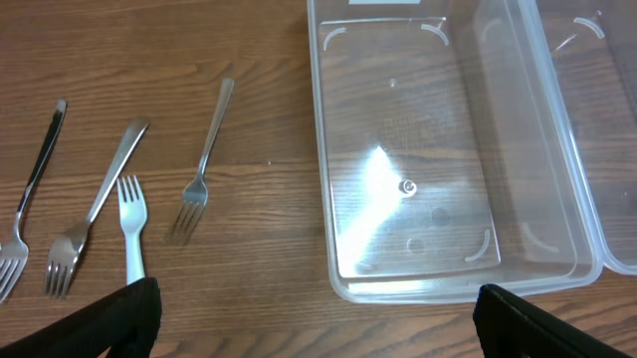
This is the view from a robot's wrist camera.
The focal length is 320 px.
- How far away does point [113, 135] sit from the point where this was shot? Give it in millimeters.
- 332 millimeters
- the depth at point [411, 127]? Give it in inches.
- 13.6 inches
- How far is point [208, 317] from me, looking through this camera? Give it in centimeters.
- 28.7 centimeters
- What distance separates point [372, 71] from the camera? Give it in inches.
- 14.3 inches
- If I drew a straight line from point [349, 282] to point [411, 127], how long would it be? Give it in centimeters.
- 17.2 centimeters
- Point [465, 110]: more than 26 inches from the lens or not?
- nope
